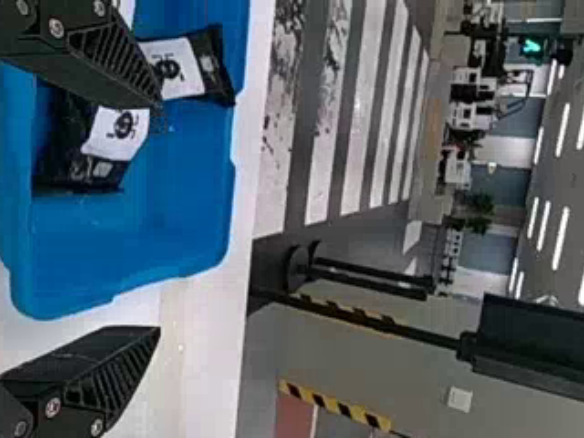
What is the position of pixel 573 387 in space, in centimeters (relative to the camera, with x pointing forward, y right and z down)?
(145.0, 106.7, 64.0)

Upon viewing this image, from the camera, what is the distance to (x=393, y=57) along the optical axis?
4.100 meters

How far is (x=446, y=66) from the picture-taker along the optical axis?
6764 mm

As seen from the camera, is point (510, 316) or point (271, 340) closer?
point (510, 316)

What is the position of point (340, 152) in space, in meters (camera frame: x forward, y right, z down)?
(3.179, 0.393, -0.539)

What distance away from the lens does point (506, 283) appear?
12034 mm

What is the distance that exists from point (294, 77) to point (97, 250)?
209.8 centimetres

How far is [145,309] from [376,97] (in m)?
3.721

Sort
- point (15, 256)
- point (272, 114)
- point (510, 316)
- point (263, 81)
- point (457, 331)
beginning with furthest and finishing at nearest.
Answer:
point (457, 331)
point (272, 114)
point (510, 316)
point (263, 81)
point (15, 256)

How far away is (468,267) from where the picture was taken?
12530 millimetres

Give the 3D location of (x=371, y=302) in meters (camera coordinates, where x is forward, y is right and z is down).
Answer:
(2.699, 0.547, 0.571)

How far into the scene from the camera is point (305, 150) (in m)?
2.584

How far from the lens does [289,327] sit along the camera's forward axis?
2713mm

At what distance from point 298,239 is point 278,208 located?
1.419 feet

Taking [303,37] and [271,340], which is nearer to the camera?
[303,37]

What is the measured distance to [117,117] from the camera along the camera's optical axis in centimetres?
32.7

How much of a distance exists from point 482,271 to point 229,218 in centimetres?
1345.6

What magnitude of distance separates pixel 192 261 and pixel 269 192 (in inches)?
72.17

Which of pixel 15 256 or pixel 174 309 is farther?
pixel 174 309

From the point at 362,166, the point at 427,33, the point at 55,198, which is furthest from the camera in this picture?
the point at 427,33

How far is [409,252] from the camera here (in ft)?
24.418

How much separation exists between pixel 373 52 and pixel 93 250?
359.1cm

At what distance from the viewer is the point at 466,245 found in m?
12.527
